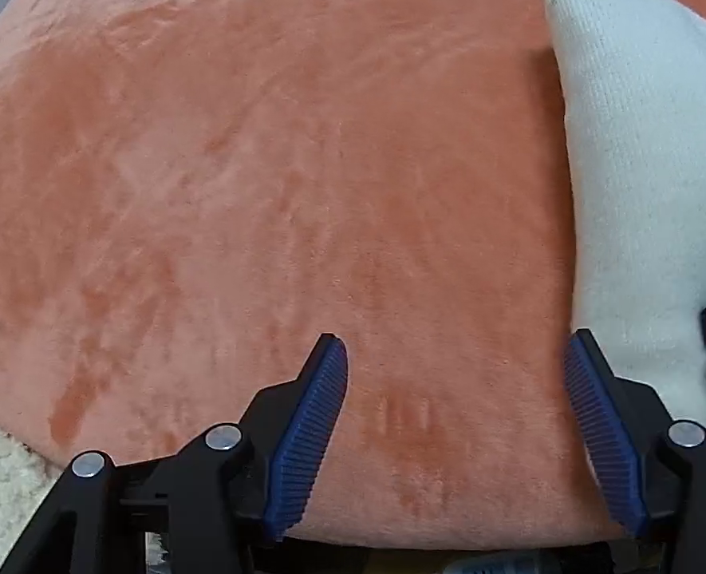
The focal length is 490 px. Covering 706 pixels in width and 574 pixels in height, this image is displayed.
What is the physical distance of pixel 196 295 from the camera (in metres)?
0.243

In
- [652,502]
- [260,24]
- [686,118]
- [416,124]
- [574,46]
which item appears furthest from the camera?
[260,24]

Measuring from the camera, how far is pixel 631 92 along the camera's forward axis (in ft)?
0.641

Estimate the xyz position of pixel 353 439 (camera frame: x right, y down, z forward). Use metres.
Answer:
(-0.002, 0.068, 0.212)

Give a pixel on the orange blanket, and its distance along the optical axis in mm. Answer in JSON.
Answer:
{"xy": [263, 140], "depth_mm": 278}

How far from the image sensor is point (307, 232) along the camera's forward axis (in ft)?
0.824

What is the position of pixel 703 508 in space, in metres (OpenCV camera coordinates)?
(0.050, 0.037, 0.056)

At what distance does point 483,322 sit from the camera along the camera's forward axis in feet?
0.735

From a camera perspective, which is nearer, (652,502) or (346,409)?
(652,502)

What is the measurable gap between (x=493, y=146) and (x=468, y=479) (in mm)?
178

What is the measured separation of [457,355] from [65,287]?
21.8 cm

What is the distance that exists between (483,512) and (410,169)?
0.584 feet

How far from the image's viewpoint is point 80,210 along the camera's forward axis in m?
0.271

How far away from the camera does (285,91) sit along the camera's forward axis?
294 millimetres

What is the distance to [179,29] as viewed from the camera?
334 millimetres

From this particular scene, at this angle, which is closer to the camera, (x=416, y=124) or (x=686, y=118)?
(x=686, y=118)

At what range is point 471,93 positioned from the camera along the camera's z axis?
0.915ft

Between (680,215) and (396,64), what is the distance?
20.1 cm
